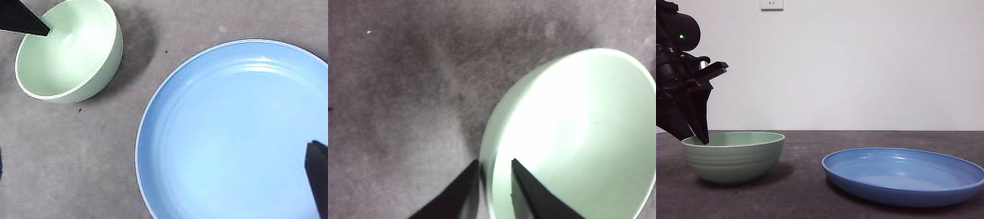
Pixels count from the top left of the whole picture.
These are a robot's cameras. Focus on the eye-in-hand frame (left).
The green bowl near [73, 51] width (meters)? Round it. approximately 0.13m
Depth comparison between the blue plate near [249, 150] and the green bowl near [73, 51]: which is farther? the green bowl
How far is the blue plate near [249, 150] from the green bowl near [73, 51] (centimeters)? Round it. approximately 26cm
